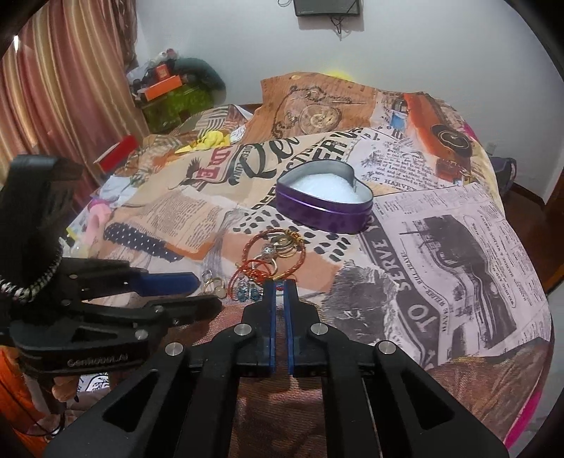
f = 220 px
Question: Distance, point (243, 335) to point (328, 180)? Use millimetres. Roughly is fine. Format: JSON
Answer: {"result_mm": 215}

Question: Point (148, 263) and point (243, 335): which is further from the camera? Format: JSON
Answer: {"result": "point (148, 263)"}

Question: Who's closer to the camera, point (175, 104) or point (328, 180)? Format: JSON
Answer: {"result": "point (328, 180)"}

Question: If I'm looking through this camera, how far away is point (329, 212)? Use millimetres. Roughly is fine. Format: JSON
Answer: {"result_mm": 198}

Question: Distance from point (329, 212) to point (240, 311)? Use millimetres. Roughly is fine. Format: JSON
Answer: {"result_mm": 118}

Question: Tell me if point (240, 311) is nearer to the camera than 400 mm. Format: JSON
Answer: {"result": true}

